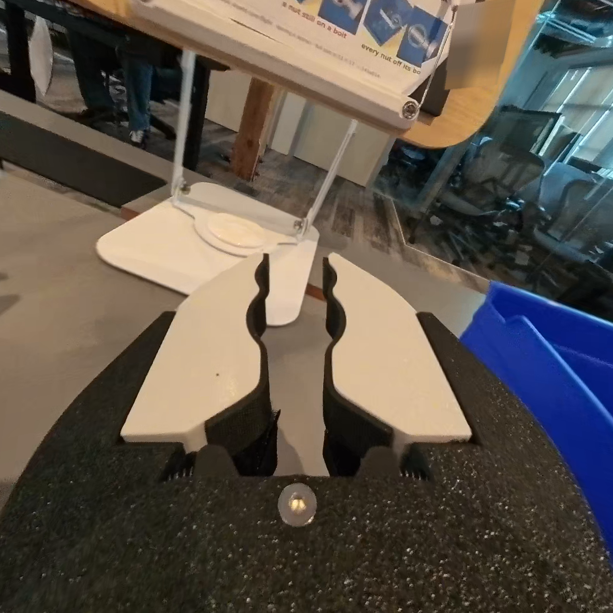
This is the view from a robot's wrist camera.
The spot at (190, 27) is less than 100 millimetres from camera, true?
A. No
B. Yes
A
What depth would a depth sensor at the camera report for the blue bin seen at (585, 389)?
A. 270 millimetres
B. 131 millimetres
B
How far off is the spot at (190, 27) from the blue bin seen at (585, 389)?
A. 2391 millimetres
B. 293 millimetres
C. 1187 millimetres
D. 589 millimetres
B
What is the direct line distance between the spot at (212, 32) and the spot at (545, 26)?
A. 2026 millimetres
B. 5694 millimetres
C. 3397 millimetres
B
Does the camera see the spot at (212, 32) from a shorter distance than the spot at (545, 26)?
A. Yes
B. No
A
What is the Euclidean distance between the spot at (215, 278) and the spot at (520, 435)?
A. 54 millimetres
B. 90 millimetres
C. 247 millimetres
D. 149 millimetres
B
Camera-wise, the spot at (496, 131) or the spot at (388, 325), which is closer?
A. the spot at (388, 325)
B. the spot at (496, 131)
A
